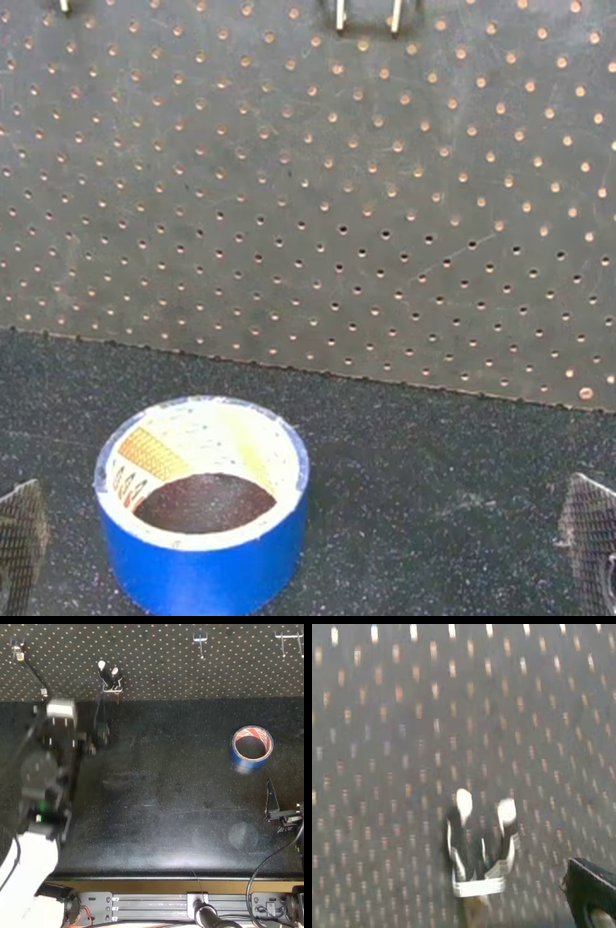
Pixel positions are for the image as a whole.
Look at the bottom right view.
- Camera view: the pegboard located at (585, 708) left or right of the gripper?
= right
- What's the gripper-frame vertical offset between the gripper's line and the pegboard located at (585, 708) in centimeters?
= up by 2.8
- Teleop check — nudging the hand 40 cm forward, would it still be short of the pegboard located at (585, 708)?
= Nope.
